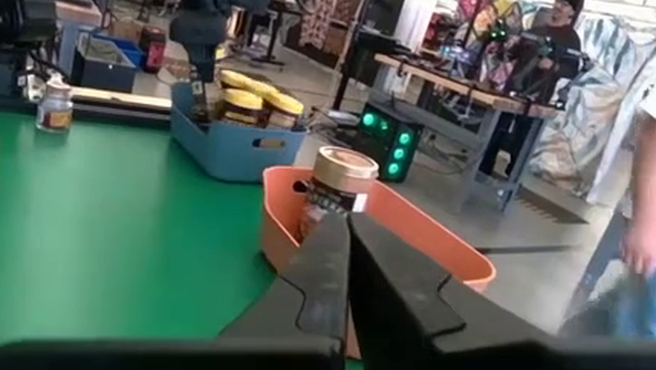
Which has the larger distance to the camera, point (28,46) or point (583,231)? Answer: Point (583,231).
Depth to point (191,100), please. [centimetres] A rough figure will do. Answer: Around 75 centimetres.
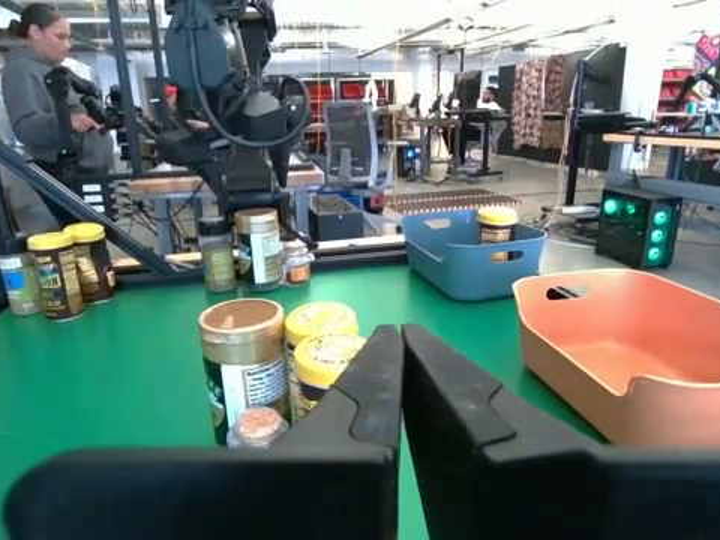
Which has the larger distance to the camera, point (713,474) or point (146,345)? Answer: Point (146,345).
Depth to point (9,278), please. [centimetres] A rough figure will do. Answer: Around 64 centimetres.
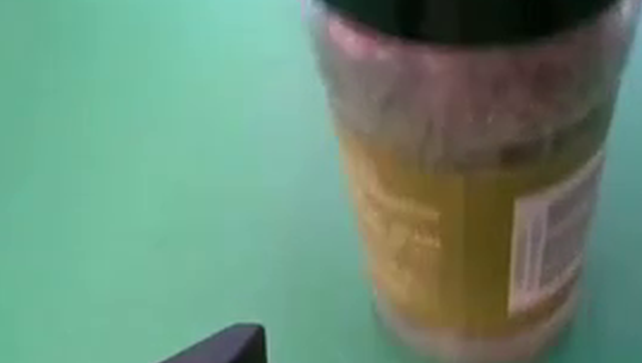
Which has the larger distance to the camera, point (578,328) or point (268,208)? Answer: Point (268,208).
Depth to point (609,259), please. [centimetres] A rough figure will do. Answer: Around 16 centimetres.
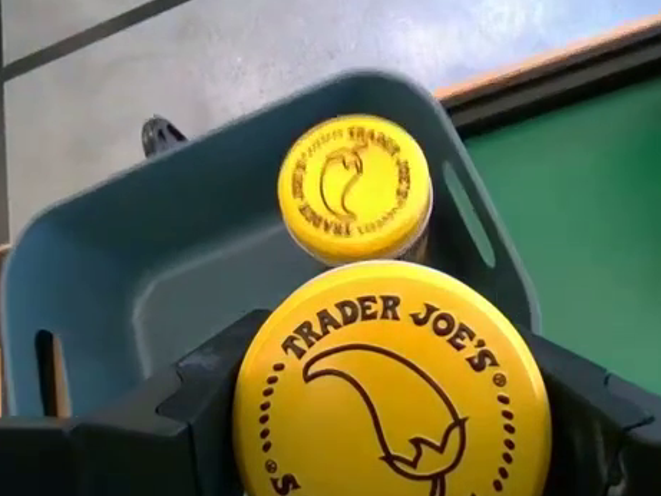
Which has the larger distance to the camera, point (654,324) or point (396,42)? Answer: Point (396,42).
Depth to point (350,53), please. [centimetres] A rough figure will do. Answer: Around 125 centimetres.
